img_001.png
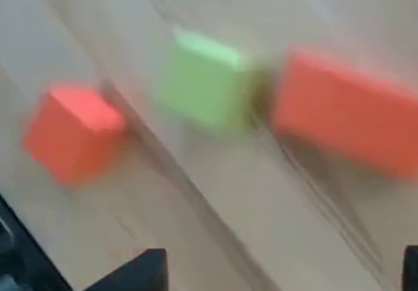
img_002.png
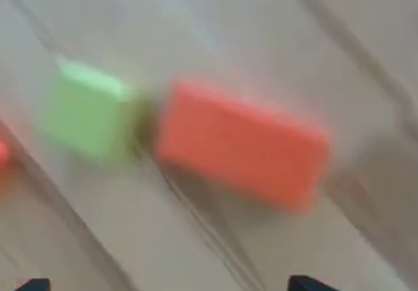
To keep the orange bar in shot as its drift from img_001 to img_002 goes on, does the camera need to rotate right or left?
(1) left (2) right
1
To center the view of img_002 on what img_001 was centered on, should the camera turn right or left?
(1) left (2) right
1
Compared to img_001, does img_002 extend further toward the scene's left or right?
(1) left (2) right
2
